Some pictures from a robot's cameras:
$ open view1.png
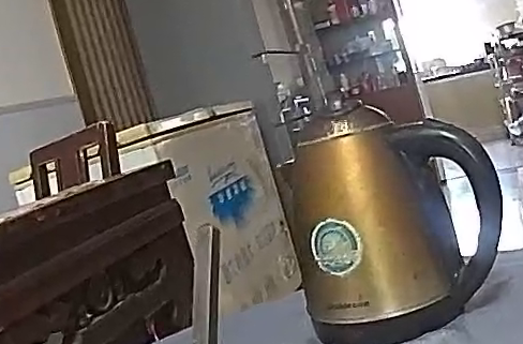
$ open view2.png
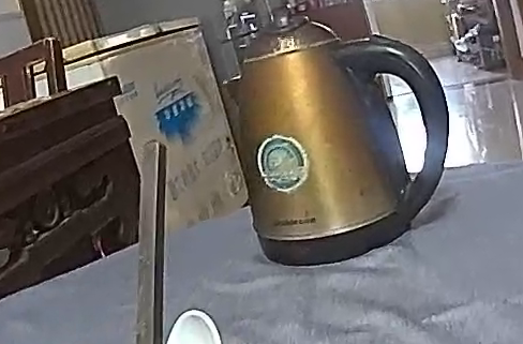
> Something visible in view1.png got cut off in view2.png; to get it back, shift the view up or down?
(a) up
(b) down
a
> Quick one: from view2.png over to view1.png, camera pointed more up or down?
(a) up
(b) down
a
